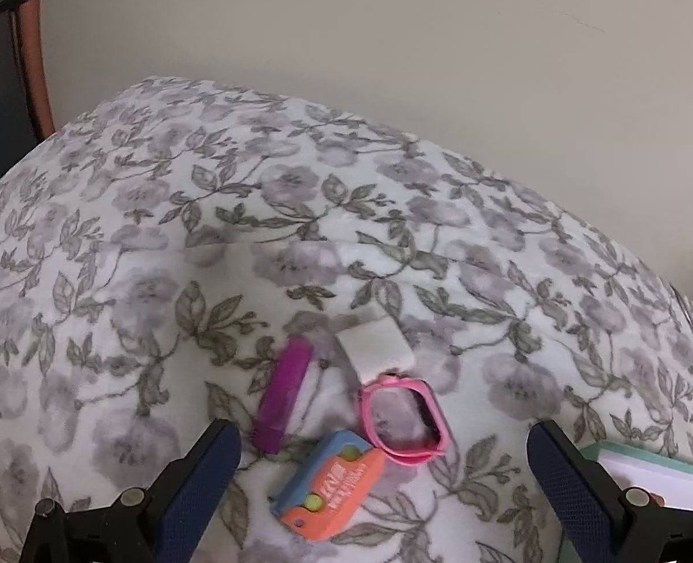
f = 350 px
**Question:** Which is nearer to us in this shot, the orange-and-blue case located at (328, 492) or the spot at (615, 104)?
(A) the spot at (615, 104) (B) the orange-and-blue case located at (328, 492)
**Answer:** B

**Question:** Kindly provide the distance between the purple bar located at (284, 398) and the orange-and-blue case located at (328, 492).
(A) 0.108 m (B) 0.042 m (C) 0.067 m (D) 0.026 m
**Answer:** C

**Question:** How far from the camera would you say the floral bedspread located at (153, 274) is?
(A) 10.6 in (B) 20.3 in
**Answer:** A

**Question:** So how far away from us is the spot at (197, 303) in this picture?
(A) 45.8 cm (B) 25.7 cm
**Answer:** B

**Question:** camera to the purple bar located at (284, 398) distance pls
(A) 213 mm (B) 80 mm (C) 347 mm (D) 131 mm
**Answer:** A

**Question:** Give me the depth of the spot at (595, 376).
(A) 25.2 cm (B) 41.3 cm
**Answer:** A

